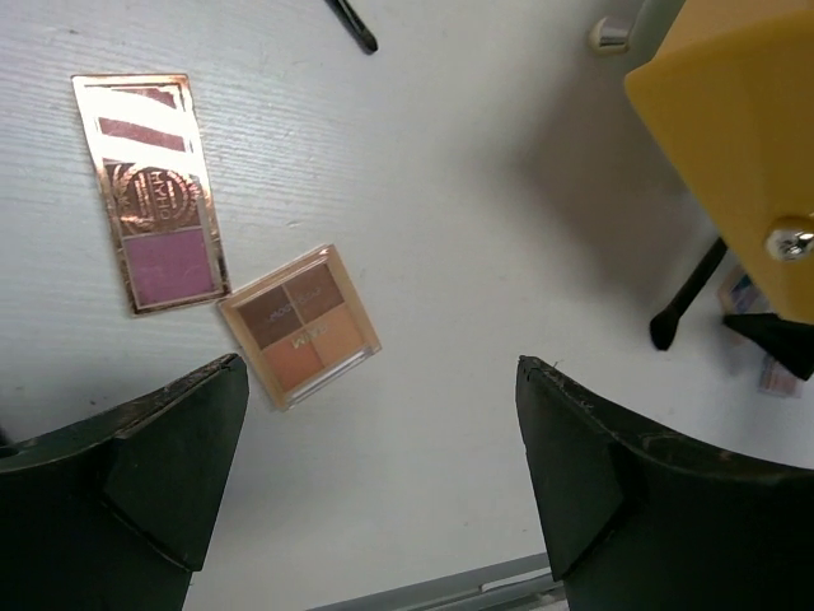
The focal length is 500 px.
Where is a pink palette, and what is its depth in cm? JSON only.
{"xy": [150, 191], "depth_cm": 23.1}
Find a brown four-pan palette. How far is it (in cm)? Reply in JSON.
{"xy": [299, 325], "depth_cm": 27.3}
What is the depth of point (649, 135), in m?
0.392
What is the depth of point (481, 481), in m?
0.350
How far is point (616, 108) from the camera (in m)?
0.371
